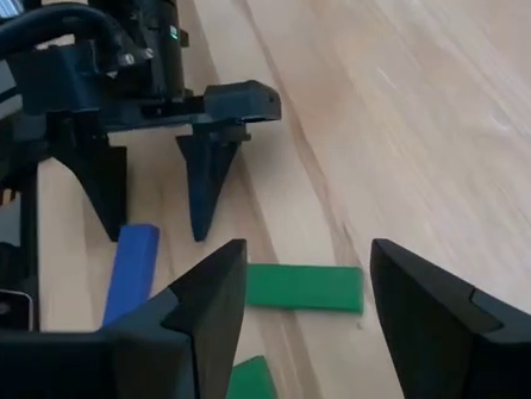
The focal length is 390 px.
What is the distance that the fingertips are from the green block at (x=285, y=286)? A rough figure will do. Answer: around 12 cm
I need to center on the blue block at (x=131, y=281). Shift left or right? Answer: left
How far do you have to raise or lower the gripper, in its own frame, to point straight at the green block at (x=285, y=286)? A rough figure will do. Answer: down: 8 cm
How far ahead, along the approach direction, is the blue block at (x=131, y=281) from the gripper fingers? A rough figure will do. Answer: around 12 cm
